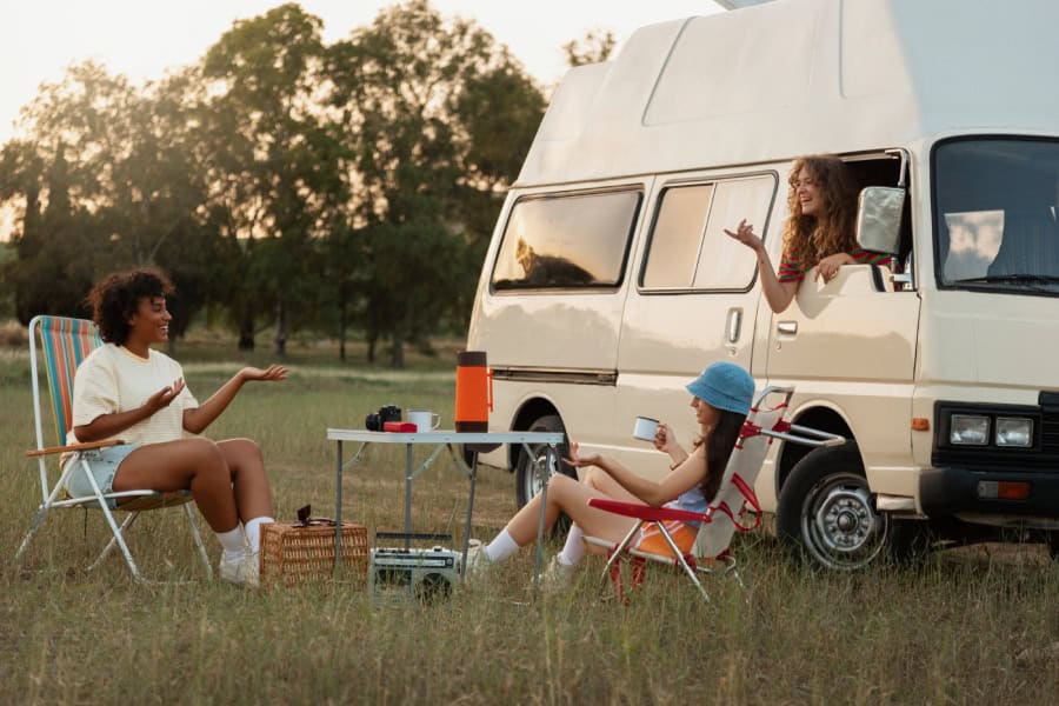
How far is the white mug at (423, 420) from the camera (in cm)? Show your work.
Opposite edges: (407, 418), (441, 418)
Actual size across the view ≈ 13.3 cm
Apparent size = 441 - 407 = 34 px
Focal length ≈ 1710 px
Depth = focal length · actual size / apparent size = 1710 · 13.3 / 34 = 668.9 cm
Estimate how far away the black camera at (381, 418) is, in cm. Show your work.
Opposite edges: (365, 428), (401, 408)
Actual size across the view ≈ 16.4 cm
Apparent size = √((401 - 365)² + (428 - 408)²) = 41 px
Depth = focal length · actual size / apparent size = 1710 · 16.4 / 41 = 684.0 cm
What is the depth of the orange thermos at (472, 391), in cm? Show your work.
Opposite edges: (473, 350), (471, 432)
Actual size across the view ≈ 33.6 cm
Apparent size = √((473 - 471)² + (432 - 350)²) = 82 px
Depth = focal length · actual size / apparent size = 1710 · 33.6 / 82 = 700.7 cm
